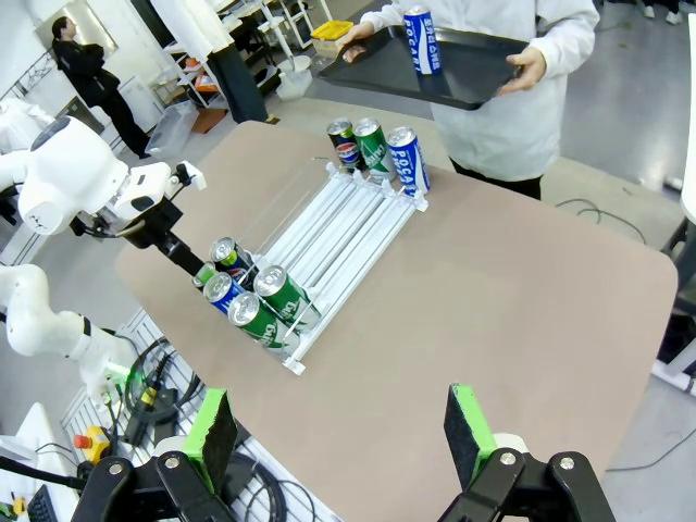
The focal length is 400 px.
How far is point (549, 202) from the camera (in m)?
1.655
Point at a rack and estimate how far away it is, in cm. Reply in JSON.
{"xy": [334, 234], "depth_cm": 74.1}
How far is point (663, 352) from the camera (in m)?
1.087
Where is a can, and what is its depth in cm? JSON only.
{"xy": [402, 140], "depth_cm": 63.6}
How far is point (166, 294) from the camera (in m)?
0.833
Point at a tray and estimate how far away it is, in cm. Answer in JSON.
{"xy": [476, 70], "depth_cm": 59.6}
